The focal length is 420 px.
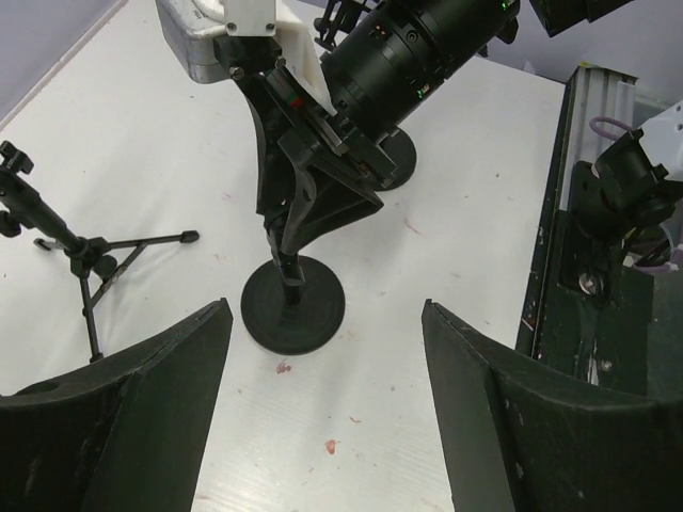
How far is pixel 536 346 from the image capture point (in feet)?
1.566

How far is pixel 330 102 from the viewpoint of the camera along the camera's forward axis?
0.206 m

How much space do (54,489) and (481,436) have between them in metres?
0.078

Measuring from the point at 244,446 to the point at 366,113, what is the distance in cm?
34.0

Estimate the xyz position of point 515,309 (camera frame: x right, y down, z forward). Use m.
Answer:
(0.203, 0.058, 0.492)

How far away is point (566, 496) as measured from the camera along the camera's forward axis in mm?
60

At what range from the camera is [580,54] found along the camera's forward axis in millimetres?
665

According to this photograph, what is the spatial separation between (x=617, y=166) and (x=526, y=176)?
14.4cm

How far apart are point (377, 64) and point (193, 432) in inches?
7.57

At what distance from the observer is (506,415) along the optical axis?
7.5cm

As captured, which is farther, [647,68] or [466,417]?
[647,68]

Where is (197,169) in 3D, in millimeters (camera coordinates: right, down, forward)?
(-192, -120, 545)

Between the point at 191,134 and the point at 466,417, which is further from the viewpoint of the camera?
the point at 191,134

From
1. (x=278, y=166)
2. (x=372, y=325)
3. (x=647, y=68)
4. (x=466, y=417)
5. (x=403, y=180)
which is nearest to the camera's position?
(x=466, y=417)

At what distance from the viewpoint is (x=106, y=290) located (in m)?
0.450

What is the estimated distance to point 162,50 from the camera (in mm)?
630

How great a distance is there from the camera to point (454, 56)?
0.726 ft

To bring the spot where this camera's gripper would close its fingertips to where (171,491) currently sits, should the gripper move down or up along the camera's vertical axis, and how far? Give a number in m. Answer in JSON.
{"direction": "down", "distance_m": 0.037}

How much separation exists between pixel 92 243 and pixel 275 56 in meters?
0.319

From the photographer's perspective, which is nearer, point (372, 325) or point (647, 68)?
point (372, 325)

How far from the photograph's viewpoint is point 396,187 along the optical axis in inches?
21.71

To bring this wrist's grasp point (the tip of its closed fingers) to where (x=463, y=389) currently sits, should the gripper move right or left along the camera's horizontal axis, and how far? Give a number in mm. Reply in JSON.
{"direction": "right", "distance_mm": 35}

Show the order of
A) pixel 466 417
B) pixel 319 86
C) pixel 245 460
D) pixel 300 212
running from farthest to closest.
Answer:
pixel 245 460, pixel 300 212, pixel 319 86, pixel 466 417

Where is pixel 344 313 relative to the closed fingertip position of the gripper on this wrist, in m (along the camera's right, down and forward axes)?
(0.006, 0.040, 0.321)

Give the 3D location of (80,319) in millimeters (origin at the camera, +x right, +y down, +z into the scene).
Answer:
(-288, 64, 452)

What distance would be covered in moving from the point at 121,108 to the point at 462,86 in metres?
0.502

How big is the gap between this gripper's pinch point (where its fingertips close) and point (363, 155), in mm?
115
